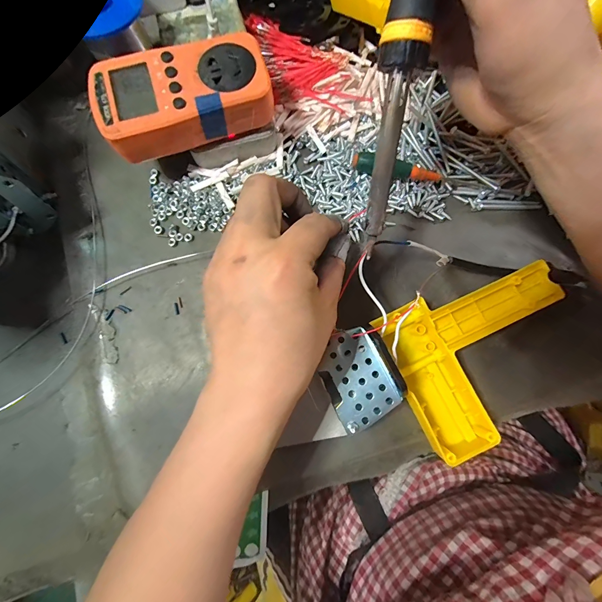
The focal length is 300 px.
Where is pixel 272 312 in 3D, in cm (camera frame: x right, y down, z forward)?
(-1.3, 0.5, 13.6)

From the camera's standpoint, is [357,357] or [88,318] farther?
[88,318]

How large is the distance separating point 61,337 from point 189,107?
0.702 feet

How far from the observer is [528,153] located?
176 mm

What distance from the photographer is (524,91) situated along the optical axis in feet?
0.474

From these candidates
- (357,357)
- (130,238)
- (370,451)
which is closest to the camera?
(357,357)

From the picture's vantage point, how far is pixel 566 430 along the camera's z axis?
0.384 metres

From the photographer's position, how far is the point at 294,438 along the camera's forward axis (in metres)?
0.217

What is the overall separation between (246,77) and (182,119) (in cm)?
5.7

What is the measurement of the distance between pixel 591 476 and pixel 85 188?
125.9 centimetres

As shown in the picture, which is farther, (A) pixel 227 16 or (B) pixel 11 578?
(A) pixel 227 16

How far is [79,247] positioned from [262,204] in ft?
0.711

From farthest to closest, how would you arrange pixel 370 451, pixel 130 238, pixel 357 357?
pixel 130 238
pixel 370 451
pixel 357 357

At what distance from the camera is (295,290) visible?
139 millimetres

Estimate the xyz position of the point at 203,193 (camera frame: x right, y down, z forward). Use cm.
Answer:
(-8.9, -9.8, 27.6)

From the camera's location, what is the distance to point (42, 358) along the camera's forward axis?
25.5cm

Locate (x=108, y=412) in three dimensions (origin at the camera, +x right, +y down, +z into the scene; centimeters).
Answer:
(-15.3, 8.9, 24.0)

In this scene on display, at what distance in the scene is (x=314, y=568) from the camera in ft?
0.963

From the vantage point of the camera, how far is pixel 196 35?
0.928 ft

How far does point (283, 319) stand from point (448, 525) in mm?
230

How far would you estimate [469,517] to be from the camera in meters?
0.238

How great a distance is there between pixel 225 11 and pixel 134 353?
1.070 feet

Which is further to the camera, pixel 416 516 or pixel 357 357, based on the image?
pixel 416 516
